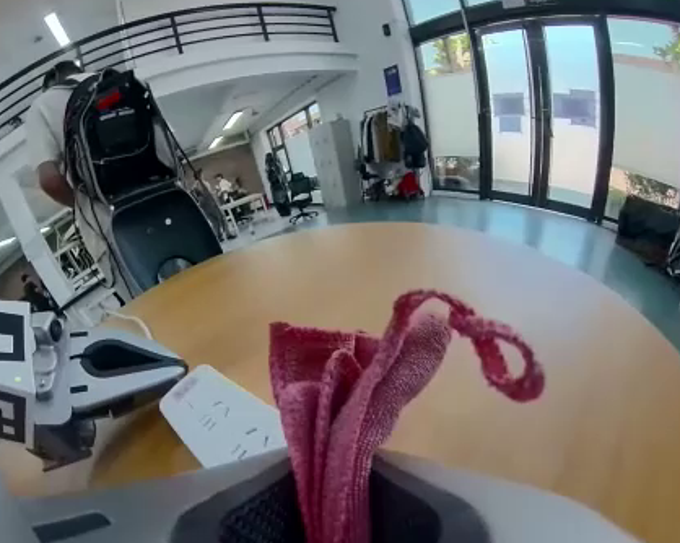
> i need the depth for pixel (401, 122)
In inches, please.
That's 136.6 in.
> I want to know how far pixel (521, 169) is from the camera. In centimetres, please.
Close to 296.9 cm.
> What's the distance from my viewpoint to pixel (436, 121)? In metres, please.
About 3.622 m from the camera.
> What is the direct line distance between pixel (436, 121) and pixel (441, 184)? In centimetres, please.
Roughly 102.8 cm.
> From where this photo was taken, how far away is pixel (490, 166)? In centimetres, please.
Close to 327.9 cm.
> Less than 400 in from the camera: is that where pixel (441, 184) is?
Yes.
